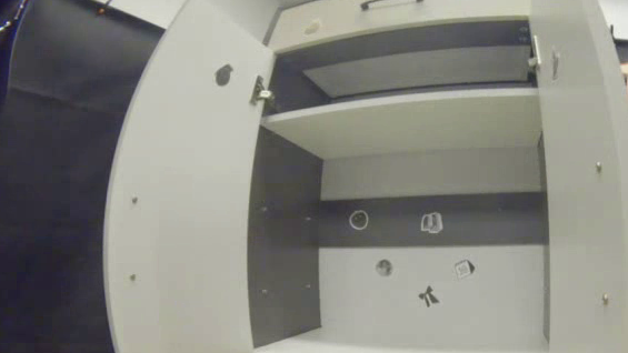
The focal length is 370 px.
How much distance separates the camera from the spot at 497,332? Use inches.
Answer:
Estimated at 22.1 inches.
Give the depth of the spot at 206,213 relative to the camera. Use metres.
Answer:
Depth: 0.496 metres.
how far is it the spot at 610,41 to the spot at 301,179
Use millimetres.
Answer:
roughly 651 millimetres
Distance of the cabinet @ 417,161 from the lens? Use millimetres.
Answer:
The depth is 747 millimetres.
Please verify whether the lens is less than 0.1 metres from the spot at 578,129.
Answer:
no
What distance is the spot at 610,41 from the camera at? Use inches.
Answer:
Roughly 6.3 inches.
